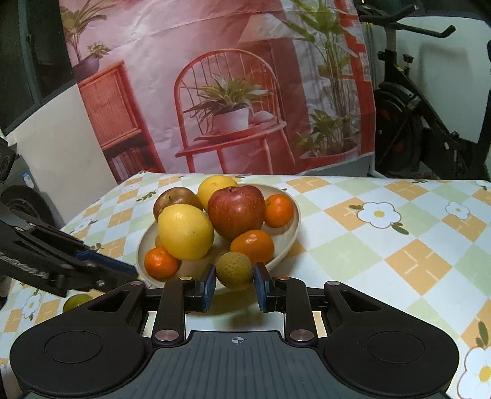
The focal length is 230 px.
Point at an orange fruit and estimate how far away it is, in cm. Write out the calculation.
Location: (278, 215)
Edge pixels: (279, 194), (279, 226)
Apparent span = 226 - 194 = 32 px
Physical span ~ 3.7 cm
Depth = focal length * physical span / apparent span = 230 * 3.7 / 32 = 26.6 cm
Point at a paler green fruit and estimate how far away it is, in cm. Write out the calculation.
Location: (234, 268)
Edge pixels: (233, 252), (235, 289)
Apparent span = sqrt((235 - 233)**2 + (289 - 252)**2) = 37 px
Physical span ~ 2.5 cm
Depth = focal length * physical span / apparent span = 230 * 2.5 / 37 = 15.5 cm
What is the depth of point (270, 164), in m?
0.955
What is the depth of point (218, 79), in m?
0.742
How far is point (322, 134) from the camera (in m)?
0.931
